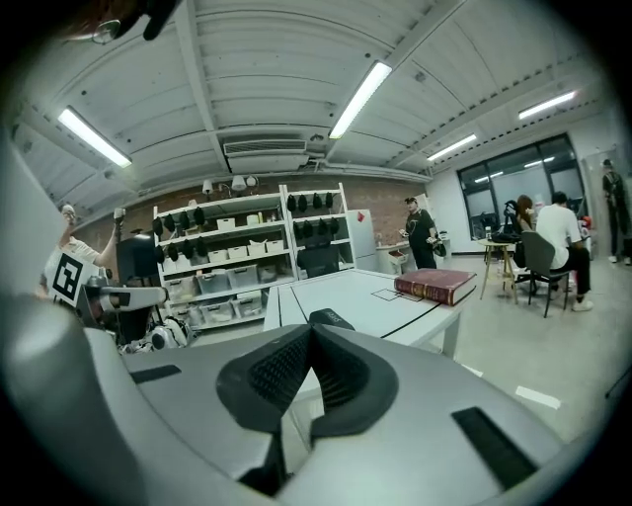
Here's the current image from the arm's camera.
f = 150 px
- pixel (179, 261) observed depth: 1.66 metres
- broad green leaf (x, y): not in this picture
